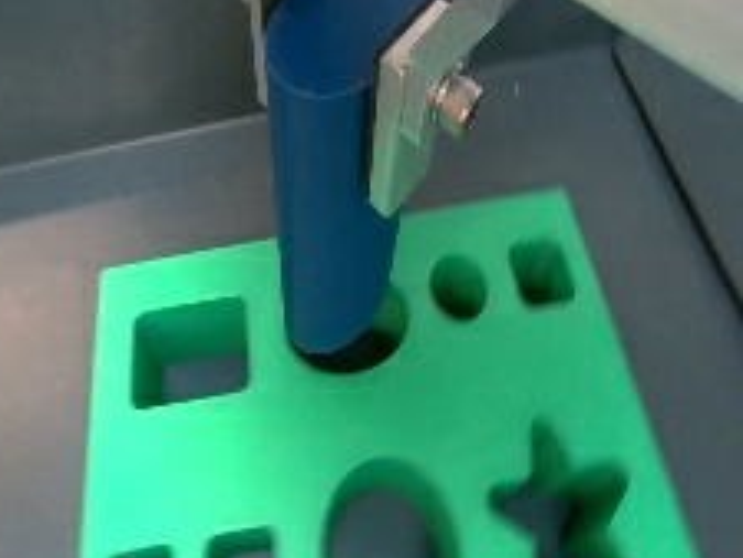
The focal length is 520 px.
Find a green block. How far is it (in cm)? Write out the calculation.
Position in the image: (503, 381)
Edge pixels: (94, 424), (645, 424)
Size in pixels = 645 − 94 = 551 px
Real size ≈ 22.8 cm
Depth = focal length × real size ÷ size in pixels = 520 × 22.8 ÷ 551 = 21.5 cm
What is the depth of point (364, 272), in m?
0.166
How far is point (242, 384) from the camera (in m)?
0.270
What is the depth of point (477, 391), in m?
0.216
